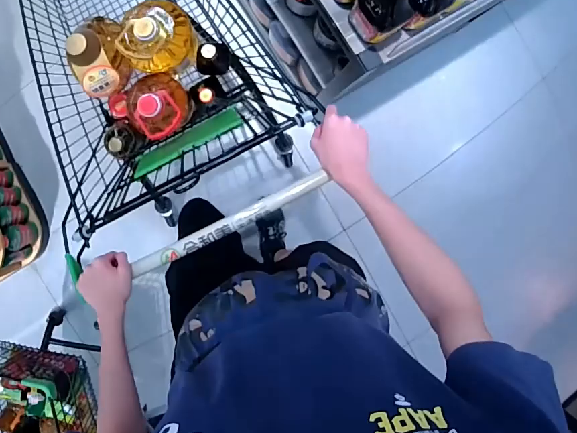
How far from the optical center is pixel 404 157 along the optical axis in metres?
1.596

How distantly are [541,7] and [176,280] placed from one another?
2.079 meters

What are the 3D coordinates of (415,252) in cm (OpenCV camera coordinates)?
(15.3, 4.5, 47.7)

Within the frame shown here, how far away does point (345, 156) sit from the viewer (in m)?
0.593

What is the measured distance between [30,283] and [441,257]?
5.663 ft

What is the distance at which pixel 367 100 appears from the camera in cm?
148.6

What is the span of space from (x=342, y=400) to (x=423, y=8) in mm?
579

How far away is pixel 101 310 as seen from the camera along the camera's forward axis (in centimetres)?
58.3

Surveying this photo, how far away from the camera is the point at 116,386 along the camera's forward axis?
1.709 feet

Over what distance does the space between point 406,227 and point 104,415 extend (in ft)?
1.545

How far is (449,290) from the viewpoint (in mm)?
436

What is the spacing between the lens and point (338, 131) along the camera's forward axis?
1.973 feet

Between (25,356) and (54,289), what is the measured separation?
1.785 ft

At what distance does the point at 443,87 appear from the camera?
1.561m

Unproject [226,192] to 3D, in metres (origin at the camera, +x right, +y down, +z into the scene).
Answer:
(-0.239, -0.095, 1.591)

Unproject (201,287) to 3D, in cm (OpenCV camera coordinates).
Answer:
(-16.6, 14.1, 79.4)

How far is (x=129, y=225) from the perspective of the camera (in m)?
1.730
